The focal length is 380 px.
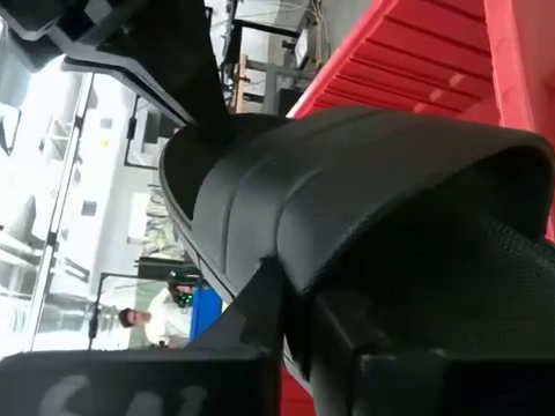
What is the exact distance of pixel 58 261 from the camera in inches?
159.29

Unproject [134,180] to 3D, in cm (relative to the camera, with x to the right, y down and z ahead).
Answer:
(-173.2, -32.9, 445.2)

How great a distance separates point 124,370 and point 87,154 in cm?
485.7

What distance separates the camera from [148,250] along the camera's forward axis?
4.457 meters

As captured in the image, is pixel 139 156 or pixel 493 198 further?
pixel 139 156

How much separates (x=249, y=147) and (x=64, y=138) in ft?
16.002

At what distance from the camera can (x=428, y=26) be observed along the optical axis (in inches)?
14.73

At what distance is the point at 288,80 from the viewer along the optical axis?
13.131 ft

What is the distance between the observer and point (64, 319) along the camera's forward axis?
3932 mm

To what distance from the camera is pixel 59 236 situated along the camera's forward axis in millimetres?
4086

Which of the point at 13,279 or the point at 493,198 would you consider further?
the point at 13,279

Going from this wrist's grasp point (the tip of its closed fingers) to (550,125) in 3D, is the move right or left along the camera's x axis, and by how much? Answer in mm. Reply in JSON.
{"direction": "right", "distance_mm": 139}

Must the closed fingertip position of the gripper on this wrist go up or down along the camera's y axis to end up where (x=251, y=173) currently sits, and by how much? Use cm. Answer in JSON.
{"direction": "up", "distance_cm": 3.0}

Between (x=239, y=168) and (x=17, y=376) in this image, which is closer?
(x=17, y=376)

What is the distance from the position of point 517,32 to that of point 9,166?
483.4cm

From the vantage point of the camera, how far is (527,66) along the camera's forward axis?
8.08 inches

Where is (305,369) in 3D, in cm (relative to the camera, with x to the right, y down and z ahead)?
(0.7, 3.8, 8.8)

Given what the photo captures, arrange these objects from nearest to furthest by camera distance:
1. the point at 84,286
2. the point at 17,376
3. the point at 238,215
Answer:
the point at 17,376 < the point at 238,215 < the point at 84,286

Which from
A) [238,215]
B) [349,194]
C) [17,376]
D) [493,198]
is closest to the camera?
[17,376]

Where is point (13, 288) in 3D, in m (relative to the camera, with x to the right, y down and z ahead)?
(-2.791, 0.848, 3.781)

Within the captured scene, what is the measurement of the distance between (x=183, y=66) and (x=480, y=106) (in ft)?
1.441

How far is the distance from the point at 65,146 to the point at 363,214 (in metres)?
4.892

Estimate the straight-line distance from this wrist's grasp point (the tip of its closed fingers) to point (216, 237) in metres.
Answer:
0.029

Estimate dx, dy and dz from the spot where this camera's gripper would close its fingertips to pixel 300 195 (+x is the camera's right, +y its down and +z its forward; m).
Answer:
(0.000, -0.023, -0.017)

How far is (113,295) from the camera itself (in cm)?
398.4

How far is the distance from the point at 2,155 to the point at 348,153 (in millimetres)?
4830

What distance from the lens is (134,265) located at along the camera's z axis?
436.3 cm
